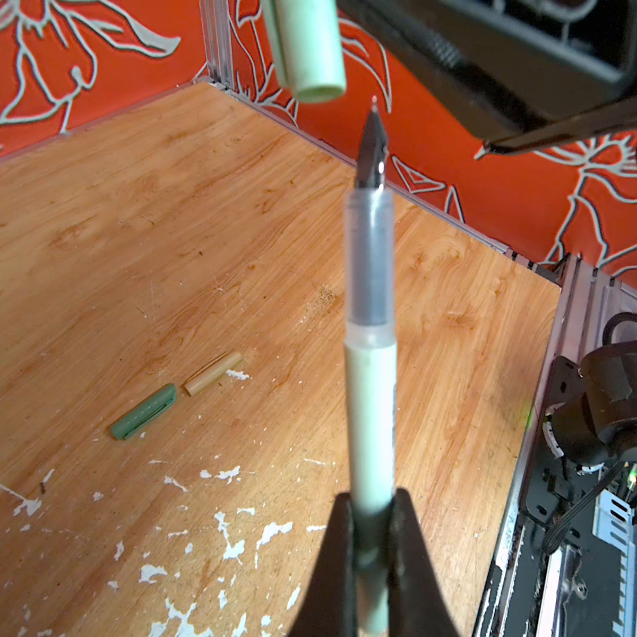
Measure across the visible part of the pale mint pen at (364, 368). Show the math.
True span: about 1.1 cm
Endpoints: (345, 368), (396, 368)
Span in pixels = 396 - 345 = 51 px
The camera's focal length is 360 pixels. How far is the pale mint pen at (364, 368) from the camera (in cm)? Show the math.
Depth = focal length * true span / span in pixels = 360 * 1.1 / 51 = 7.8 cm
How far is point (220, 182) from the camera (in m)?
0.520
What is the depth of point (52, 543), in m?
0.266
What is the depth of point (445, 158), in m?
0.614
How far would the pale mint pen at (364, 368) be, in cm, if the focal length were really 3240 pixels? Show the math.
Depth = focal length * true span / span in pixels = 3240 * 1.1 / 51 = 69.9 cm
